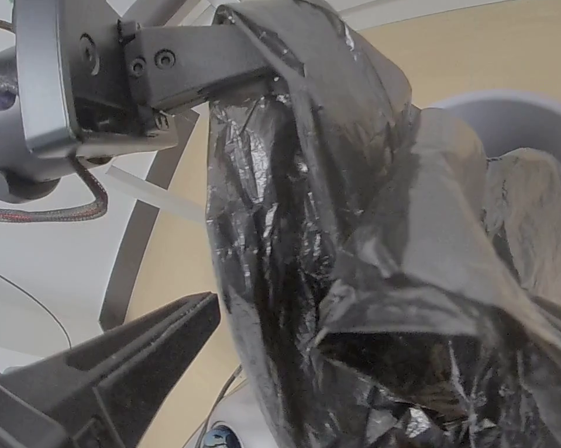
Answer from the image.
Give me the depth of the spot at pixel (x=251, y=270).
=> about 9.3 centimetres
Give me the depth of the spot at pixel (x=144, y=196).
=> about 51.9 centimetres
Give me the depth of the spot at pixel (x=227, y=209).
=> about 9.3 centimetres
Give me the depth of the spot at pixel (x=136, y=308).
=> about 105.7 centimetres
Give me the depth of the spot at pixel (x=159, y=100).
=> about 9.8 centimetres
